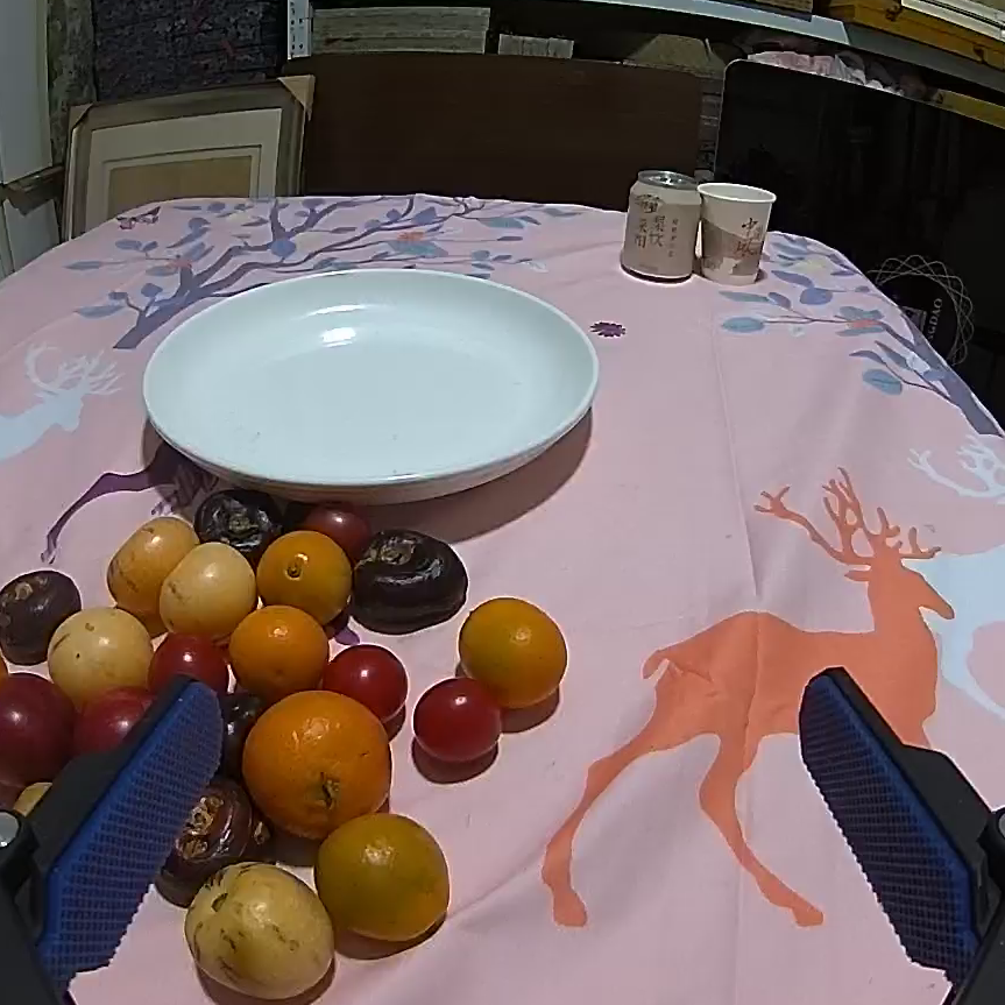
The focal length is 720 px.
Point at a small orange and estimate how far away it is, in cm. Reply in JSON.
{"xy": [511, 646], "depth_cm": 23.7}
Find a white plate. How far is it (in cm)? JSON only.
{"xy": [337, 383], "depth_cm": 42.1}
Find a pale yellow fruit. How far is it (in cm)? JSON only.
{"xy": [260, 931], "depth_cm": 14.2}
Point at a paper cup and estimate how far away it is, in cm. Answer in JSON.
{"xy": [738, 210], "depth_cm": 57.7}
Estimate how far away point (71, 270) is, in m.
0.582
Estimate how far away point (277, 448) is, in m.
0.357
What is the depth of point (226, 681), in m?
0.230
